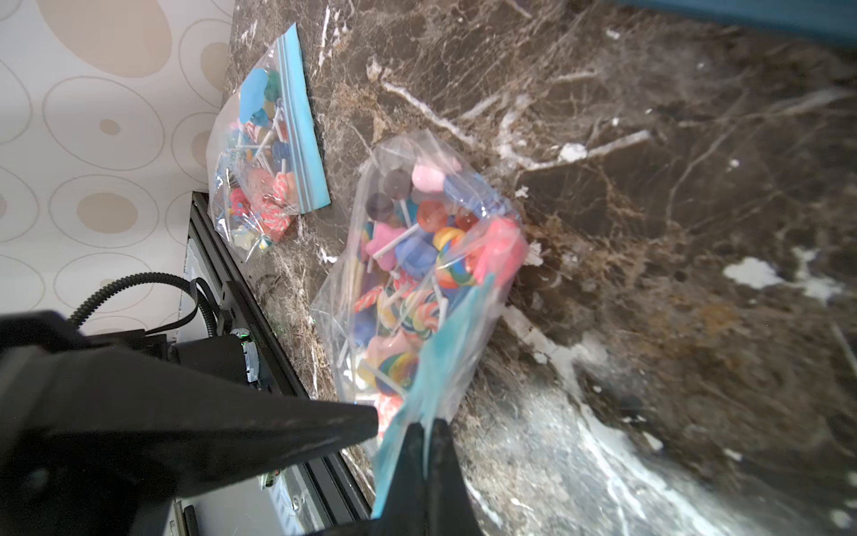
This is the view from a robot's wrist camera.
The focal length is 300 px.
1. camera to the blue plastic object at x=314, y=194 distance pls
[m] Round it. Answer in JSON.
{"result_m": 0.23}
